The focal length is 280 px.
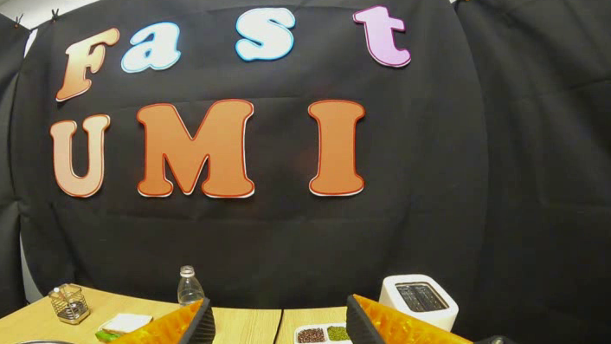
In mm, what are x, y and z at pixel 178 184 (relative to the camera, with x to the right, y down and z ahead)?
(-358, 40, 730)

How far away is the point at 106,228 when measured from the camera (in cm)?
69.9

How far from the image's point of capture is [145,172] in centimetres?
71.6

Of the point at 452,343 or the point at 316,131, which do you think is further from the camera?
the point at 316,131

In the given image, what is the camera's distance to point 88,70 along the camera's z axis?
2.331 feet

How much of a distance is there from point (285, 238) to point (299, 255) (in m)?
0.07

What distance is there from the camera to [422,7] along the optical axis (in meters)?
0.85

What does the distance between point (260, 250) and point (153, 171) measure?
1.335ft

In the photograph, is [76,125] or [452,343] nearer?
[452,343]

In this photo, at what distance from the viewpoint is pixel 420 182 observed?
2.578 feet

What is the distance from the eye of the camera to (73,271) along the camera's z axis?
0.69 meters

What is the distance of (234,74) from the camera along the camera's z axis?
76.6 centimetres

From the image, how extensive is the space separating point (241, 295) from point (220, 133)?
540mm

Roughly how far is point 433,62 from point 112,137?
1.10 meters

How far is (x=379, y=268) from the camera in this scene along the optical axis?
764mm

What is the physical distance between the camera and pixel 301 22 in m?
0.81

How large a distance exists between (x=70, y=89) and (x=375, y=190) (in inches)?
44.29

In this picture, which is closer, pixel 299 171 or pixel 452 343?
pixel 452 343

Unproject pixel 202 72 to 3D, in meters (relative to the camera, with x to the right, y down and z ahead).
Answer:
(-0.306, -0.349, 0.756)

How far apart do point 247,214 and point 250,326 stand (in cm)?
34.6

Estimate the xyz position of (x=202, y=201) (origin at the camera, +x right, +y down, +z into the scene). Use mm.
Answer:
(-285, 93, 736)
